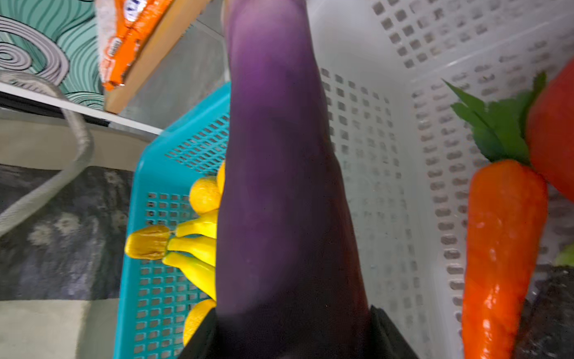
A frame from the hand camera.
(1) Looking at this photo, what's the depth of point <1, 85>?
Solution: about 24 cm
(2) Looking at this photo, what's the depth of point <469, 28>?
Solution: about 19 cm
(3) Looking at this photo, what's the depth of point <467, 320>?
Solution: about 17 cm
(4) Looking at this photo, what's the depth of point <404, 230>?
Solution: about 20 cm
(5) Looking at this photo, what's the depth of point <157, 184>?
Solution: about 36 cm
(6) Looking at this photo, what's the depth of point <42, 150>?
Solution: about 35 cm
